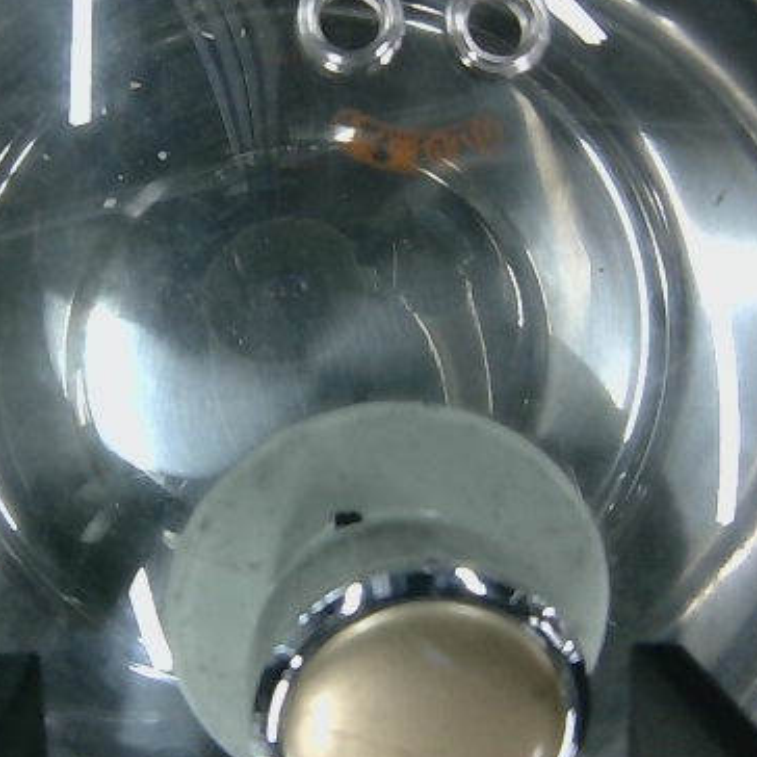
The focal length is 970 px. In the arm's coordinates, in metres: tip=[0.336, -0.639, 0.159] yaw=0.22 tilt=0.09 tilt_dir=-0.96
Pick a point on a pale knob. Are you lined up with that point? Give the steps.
Pale knob: pixel (421, 718)
Spot straight below the gripper: (329, 668)
Error right in the image: about 0.008 m
Error up in the image: about 0.014 m (measured parallel to the ground, though from here the point appears below the landing spot)
Image right, in the arm's axes = (cos(yaw), sin(yaw)) = (cos(0.22), sin(0.22)) = (0.976, 0.218)
Image up, in the arm's axes = (-sin(yaw), cos(yaw)) = (-0.218, 0.976)
Move = error right * image right + error up * image up = 0.008 * (0.976, 0.218) + 0.014 * (-0.218, 0.976) = (0.005, 0.015) m
Goal = tip + move = (0.336, -0.639) + (0.005, 0.015) = (0.341, -0.624) m
Distance to move = sqrt(0.005^2 + 0.015^2) = 0.016 m
Lined up (within 0.02 m)? 0.016 < 0.02, so yes
